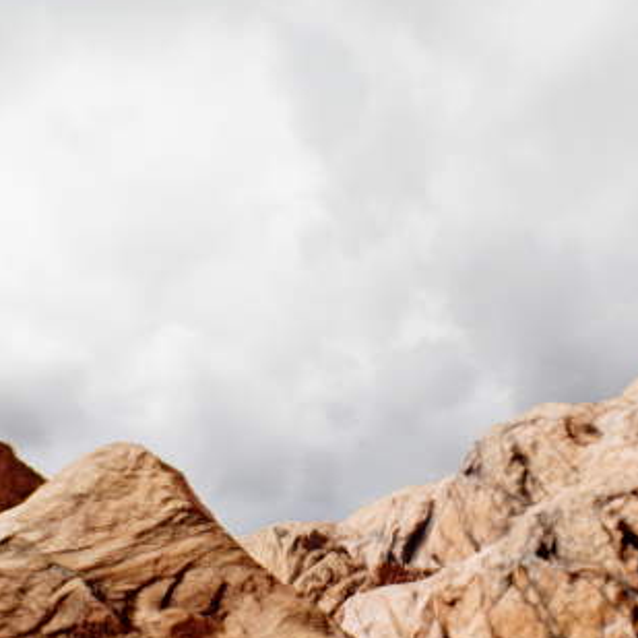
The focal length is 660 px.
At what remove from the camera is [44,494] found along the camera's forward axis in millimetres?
34148

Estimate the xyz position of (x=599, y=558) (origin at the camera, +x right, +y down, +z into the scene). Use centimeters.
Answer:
(1812, 1563, 4030)

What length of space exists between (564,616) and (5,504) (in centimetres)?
4135

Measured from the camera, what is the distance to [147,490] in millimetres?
33829

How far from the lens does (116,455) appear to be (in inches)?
1436

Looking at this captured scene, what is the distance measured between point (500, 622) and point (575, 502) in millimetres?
9598

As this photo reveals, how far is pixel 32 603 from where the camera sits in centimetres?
2464

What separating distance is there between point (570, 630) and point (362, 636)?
3020 cm

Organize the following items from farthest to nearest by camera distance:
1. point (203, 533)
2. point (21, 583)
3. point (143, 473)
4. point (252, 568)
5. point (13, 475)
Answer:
point (13, 475) > point (143, 473) > point (203, 533) > point (252, 568) > point (21, 583)

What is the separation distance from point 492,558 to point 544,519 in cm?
505

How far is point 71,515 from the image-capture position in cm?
3165

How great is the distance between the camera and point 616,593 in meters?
38.8

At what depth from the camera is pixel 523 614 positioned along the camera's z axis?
41.6 meters

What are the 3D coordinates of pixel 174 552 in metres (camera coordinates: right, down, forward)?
(-6.55, 10.89, 29.94)

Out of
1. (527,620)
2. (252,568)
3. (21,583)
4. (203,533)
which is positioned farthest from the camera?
(527,620)

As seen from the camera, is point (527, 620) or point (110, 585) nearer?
point (110, 585)

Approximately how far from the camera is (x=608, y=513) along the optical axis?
41.9m

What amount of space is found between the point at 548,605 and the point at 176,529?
2511cm

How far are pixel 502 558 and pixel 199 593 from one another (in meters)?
26.2

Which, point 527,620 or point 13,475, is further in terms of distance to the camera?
point 13,475

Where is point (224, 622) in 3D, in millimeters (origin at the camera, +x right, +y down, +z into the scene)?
(-3921, 12872, 26980)

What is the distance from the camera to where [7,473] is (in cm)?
5298
